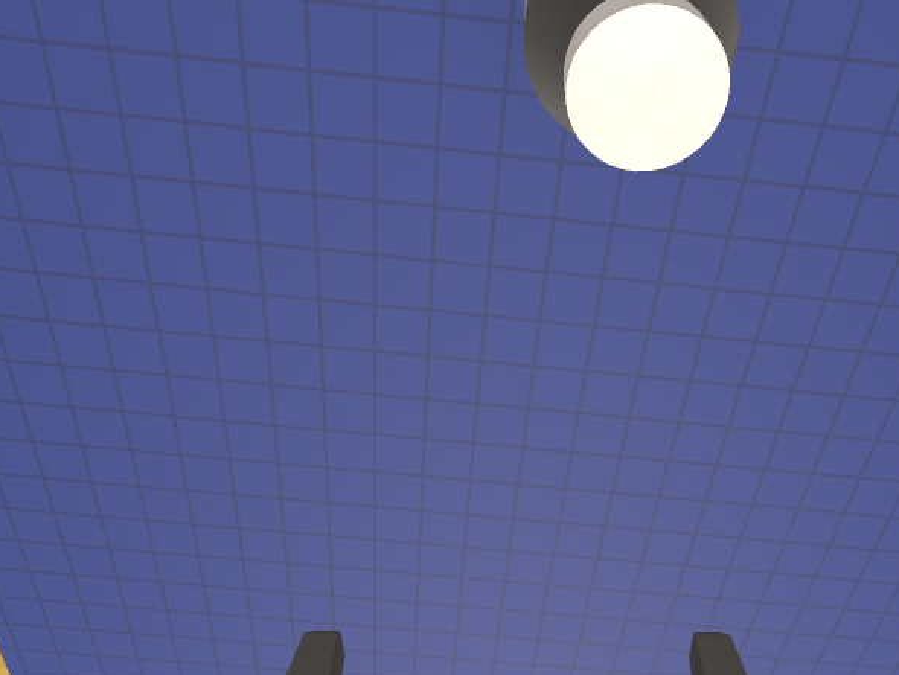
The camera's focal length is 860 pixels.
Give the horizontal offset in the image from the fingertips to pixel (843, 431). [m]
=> The lateral move that lines the hand up with pixel (843, 431) is 0.133 m right.
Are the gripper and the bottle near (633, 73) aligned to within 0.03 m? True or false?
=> false
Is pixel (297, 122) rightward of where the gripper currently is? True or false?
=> false
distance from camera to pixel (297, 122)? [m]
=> The camera is separated from pixel (297, 122) by 0.281 m.
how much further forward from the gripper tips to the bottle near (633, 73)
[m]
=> The fingertips would come level with the bottle near (633, 73) after a forward move of 0.084 m.
